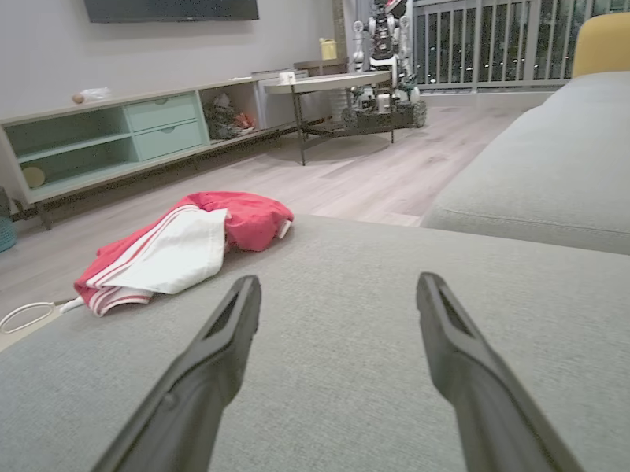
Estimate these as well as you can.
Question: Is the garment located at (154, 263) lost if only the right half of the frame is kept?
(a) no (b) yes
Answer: b

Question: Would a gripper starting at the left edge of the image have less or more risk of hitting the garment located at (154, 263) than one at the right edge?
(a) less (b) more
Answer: b

